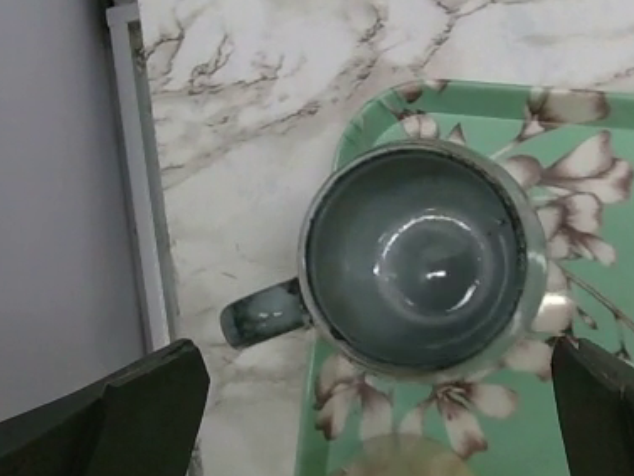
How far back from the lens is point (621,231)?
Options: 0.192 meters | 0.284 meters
0.284 meters
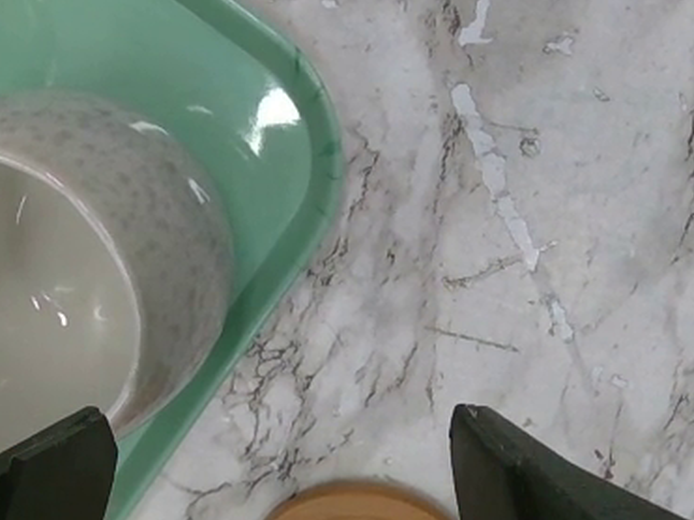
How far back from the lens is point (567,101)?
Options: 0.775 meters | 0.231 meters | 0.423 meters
0.231 meters
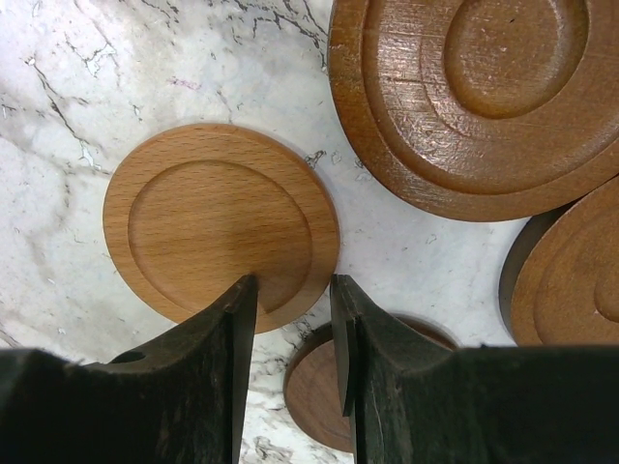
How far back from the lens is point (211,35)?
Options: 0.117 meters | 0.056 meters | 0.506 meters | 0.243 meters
0.117 meters
